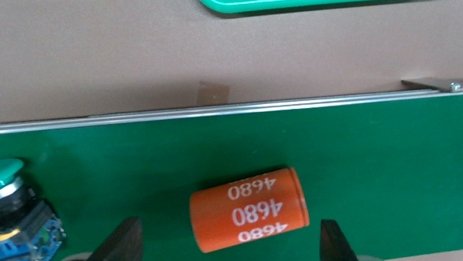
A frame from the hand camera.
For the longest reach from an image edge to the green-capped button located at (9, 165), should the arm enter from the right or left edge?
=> right
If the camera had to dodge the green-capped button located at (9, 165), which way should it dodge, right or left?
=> right
